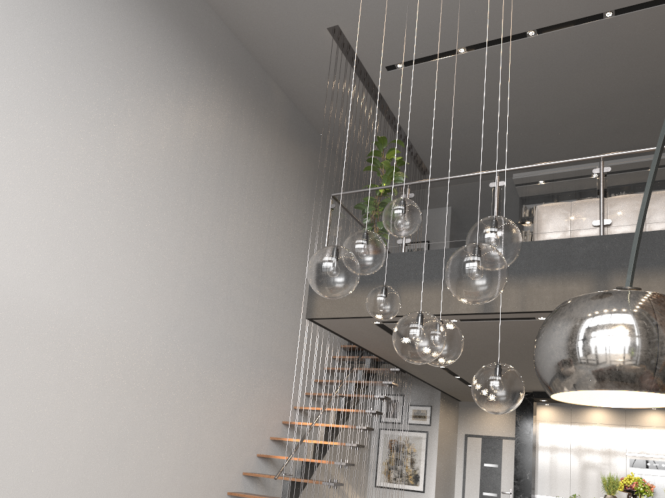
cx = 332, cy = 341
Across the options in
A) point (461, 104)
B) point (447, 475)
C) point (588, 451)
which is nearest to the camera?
point (461, 104)

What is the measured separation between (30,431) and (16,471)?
293 millimetres

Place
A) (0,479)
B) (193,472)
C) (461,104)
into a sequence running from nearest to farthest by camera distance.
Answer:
(0,479), (193,472), (461,104)

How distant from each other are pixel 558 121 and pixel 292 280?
4.06 metres

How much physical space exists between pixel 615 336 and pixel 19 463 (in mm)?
4278

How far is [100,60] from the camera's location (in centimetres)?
481

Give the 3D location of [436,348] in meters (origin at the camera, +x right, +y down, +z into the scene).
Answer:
(0.45, 0.03, 2.45)

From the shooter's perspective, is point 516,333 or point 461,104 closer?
point 516,333

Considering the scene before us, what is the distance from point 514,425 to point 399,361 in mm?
3828

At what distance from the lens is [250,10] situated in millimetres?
6095

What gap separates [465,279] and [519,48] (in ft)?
17.5

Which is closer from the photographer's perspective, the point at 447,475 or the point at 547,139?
the point at 547,139

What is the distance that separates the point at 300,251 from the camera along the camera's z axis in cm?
774

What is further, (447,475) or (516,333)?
(447,475)

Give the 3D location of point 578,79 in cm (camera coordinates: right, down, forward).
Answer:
(287, -306, 663)

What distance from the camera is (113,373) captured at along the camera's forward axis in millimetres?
4899

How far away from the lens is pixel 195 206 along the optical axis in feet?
19.2

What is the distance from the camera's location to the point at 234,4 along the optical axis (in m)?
6.04

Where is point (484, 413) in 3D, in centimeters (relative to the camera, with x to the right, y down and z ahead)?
(274, 130, 1026)

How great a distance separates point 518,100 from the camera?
7.11m

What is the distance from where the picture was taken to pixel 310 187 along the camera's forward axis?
7.99 meters

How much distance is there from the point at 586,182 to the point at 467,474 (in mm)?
6592

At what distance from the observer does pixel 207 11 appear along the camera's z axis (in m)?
6.05
